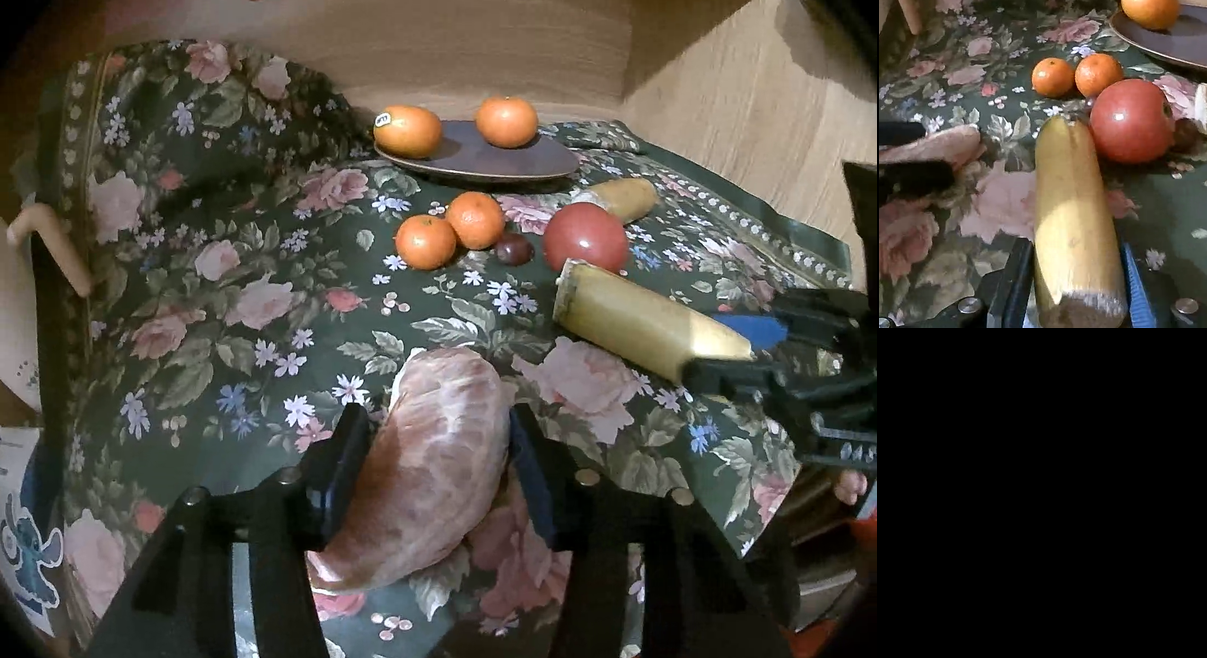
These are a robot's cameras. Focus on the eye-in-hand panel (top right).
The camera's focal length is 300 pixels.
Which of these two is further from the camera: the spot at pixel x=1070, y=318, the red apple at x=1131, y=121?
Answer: The red apple at x=1131, y=121, I'd say.
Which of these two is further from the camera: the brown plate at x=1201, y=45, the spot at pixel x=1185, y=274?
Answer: The brown plate at x=1201, y=45, I'd say.
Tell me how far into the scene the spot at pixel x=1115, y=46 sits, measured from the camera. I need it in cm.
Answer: Around 28.3 centimetres.
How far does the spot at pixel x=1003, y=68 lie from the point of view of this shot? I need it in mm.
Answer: Close to 284 millimetres.
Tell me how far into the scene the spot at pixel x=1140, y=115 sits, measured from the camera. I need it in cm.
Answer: It's roughly 15.0 centimetres from the lens.
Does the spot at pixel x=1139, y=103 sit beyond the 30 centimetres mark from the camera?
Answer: Nope.
